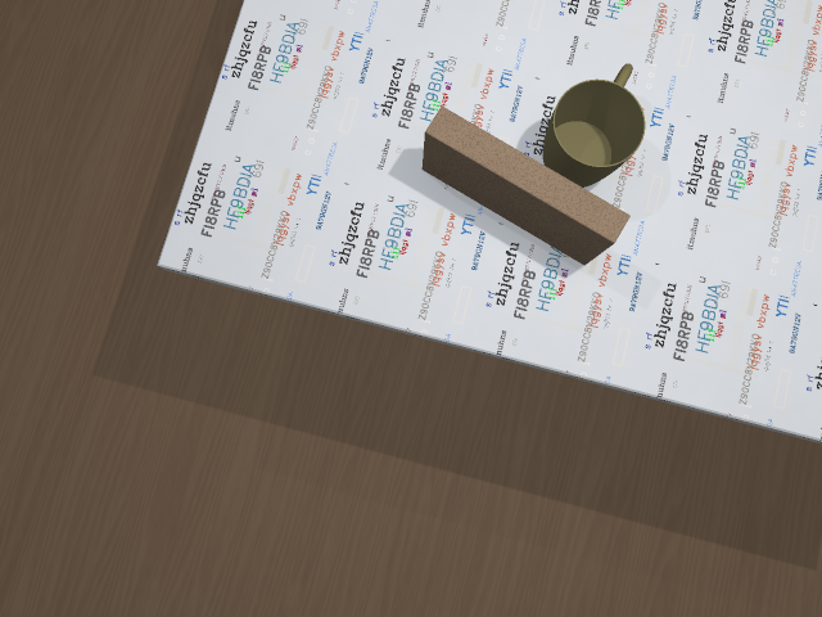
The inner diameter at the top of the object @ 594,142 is 0.082 m.
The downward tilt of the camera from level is 82 degrees.
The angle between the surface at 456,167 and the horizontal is 90 degrees.
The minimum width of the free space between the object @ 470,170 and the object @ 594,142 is 0.026 m.
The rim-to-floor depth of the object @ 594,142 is 0.074 m.
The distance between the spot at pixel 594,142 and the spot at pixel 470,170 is 0.159 m.
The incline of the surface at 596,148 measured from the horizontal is 0 degrees.
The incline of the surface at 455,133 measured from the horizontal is 0 degrees.
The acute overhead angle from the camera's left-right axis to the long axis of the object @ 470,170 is 31 degrees.
